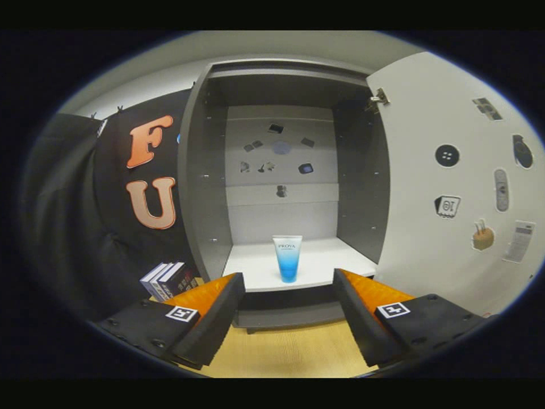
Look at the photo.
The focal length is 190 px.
[request] Looking at this photo, what's the depth of the spot at x=394, y=209, in cm? Tell me briefly.
[reply] About 29.5 cm from the camera.
[request] Estimate the real-world distance between the spot at x=347, y=302 and the wooden tabletop at x=283, y=349. Measure in cm. Tell me briefly.
[reply] Somewhere around 41.8 cm.
[request] Who's closer to the camera, the wooden tabletop at x=283, y=349 or the spot at x=172, y=162? Answer in a sentence.
[reply] The wooden tabletop at x=283, y=349 is closer to the camera.
